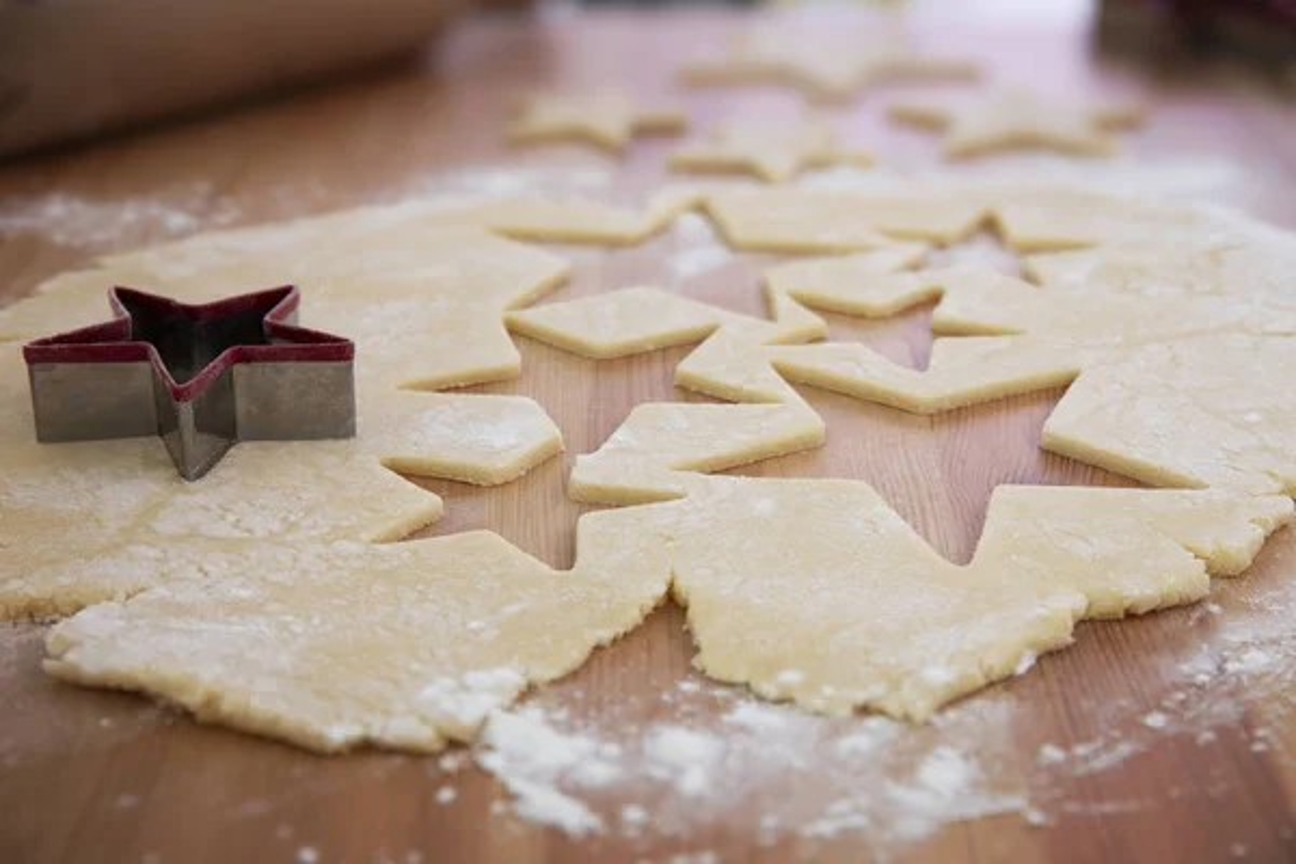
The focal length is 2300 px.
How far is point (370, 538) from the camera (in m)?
0.451
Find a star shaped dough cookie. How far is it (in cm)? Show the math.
Position in the image: (824, 63)
Edges: (687, 63), (975, 63)
Size in the image = 975 - 687 = 288 px
True size ~ 10.8 cm
Depth = focal length * true size / size in the image = 2300 * 10.8 / 288 = 86.2 cm
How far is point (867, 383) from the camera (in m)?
0.521
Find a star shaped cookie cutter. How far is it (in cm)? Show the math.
Position in the image: (195, 376)
Edges: (31, 376), (351, 376)
Size in the image = 351 - 31 = 320 px
True size ~ 6.7 cm
Depth = focal length * true size / size in the image = 2300 * 6.7 / 320 = 48.2 cm
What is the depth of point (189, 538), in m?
0.448
